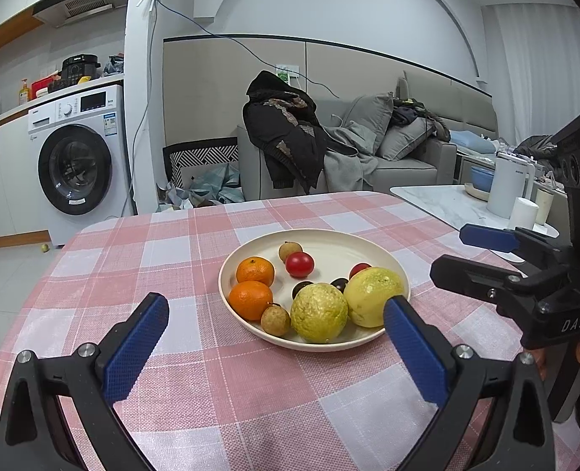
i need the depth for the spot at pixel (x=271, y=322)
Tell me briefly.
Along the camera's viewing axis, the spot at pixel (x=271, y=322) is 19.6cm out.
What's the range from the camera to the spot at pixel (x=126, y=186)? Tell me briefly.
The spot at pixel (x=126, y=186) is at a depth of 111.1cm.
I want to know how far the spot at pixel (x=220, y=80) is from the camera. Tell me briefly.
Measured from the camera, the spot at pixel (x=220, y=80) is 155.8cm away.
how far between the spot at pixel (x=220, y=80) and the spot at pixel (x=180, y=418)
Tell me briefly.
The distance of the spot at pixel (x=220, y=80) from the spot at pixel (x=180, y=418) is about 192.7cm.
What's the distance from my viewpoint to the spot at pixel (x=470, y=73)? Tell me briefly.
From where the picture was taken, the spot at pixel (x=470, y=73) is about 230.0cm away.
does the spot at pixel (x=221, y=417) sit further than 9.6cm away from the lens
yes
Tell me the distance from the viewpoint to the spot at pixel (x=180, y=418). Tell me briefly.
The range from the camera to the spot at pixel (x=180, y=418) is 13.3cm.
